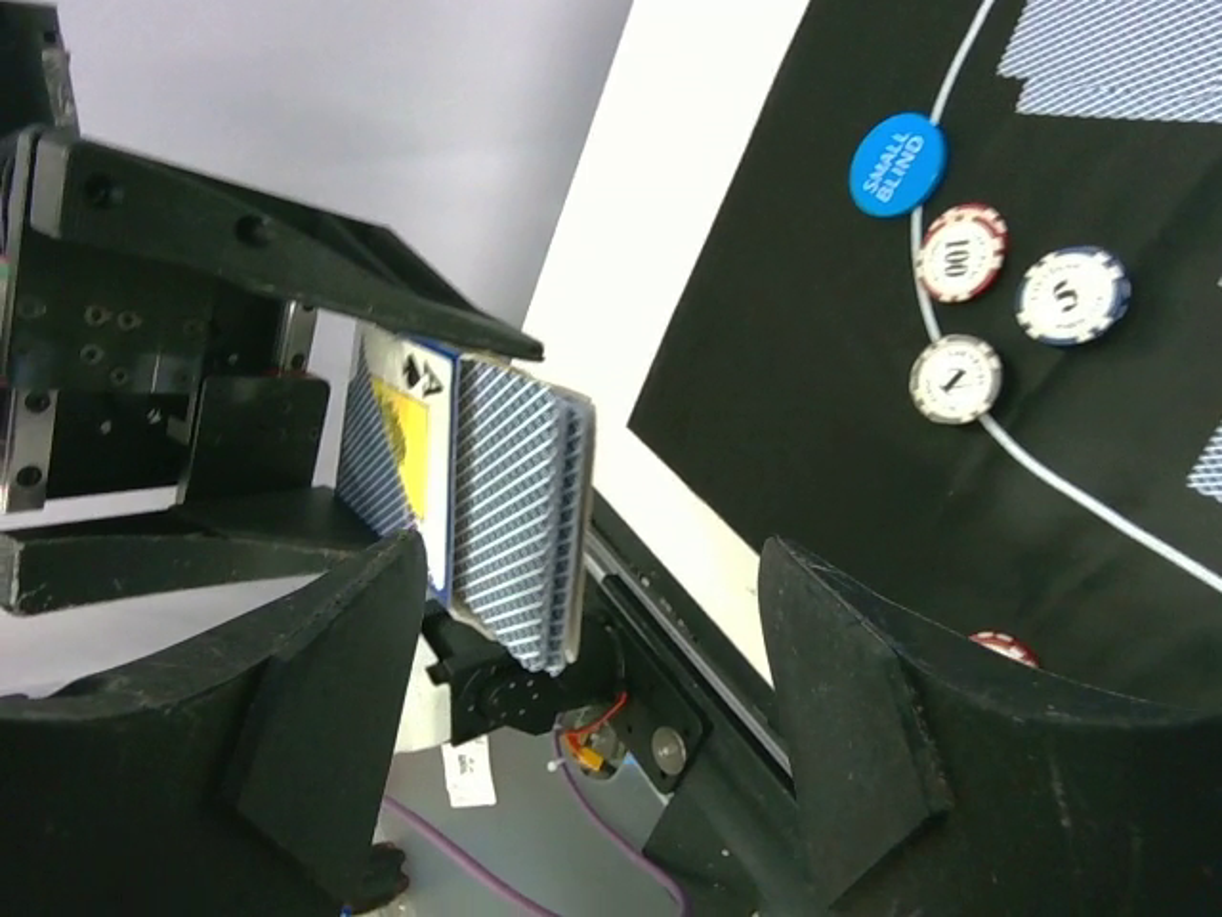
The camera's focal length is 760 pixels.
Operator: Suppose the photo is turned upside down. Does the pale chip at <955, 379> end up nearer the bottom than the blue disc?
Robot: No
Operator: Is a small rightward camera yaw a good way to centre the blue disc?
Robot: Yes
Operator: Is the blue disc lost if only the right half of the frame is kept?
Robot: No
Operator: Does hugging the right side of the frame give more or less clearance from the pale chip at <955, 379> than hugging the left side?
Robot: Less
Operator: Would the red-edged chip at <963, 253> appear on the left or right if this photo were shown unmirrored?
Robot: Right
